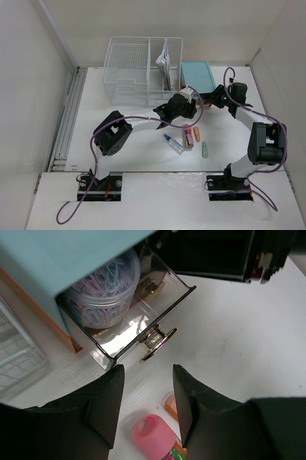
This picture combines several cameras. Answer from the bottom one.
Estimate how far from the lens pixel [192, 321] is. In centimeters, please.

29.8 centimeters.

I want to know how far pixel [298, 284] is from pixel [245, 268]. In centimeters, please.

37.8 centimeters.

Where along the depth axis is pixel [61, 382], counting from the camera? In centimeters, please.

22.4 centimeters.

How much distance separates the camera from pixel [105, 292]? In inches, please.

5.4 inches.

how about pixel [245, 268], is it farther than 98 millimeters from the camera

Yes.

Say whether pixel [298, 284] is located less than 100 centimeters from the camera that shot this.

Yes.

